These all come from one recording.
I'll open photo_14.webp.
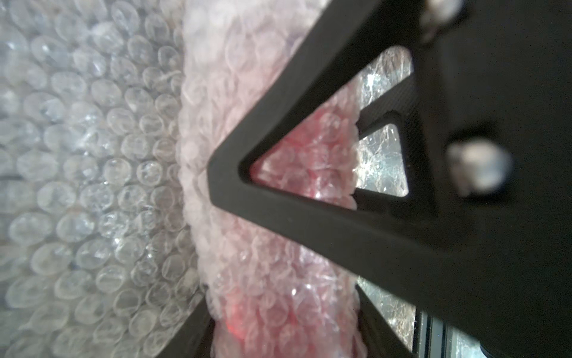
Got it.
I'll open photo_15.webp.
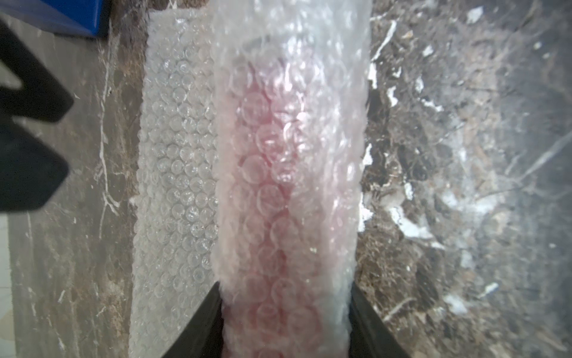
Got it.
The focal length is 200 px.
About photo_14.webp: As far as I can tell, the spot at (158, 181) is 89 millimeters from the camera.
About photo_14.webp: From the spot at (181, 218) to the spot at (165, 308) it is 38 millimeters.
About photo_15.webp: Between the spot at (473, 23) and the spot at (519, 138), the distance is 50 millimeters.
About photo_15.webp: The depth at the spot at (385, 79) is 101 millimeters.
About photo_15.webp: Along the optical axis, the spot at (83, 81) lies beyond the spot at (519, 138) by 142 millimeters.
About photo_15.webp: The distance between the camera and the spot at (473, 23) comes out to 87 millimeters.
